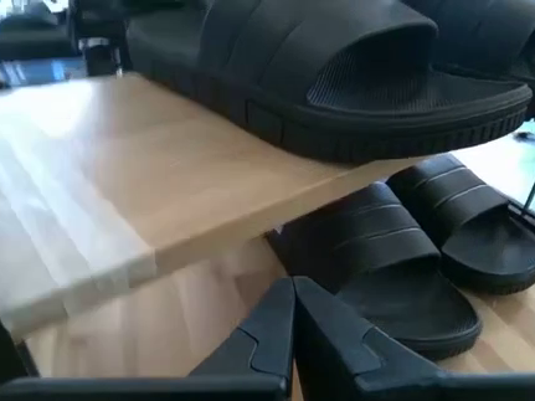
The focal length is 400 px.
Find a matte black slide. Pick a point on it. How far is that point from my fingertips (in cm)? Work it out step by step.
Where the fingertips would meet: pixel (296, 293), depth ≈ 10.9 cm
Matte black slide: pixel (308, 68), depth ≈ 15.8 cm
Forward = object depth - fingertip depth = 15.8 - 10.9 = 4.9 cm
Right of the fingertips ≈ 1.0 cm
Down from the fingertips ≈ -8.0 cm
Straight-line distance = sqrt(forward^2 + right^2 + down^2) = sqrt(4.9^2 + 1.0^2 + (-8.0)^2) = 9.4 cm
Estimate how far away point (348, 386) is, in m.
0.061
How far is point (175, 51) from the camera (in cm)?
22.4
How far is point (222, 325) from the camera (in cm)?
28.7
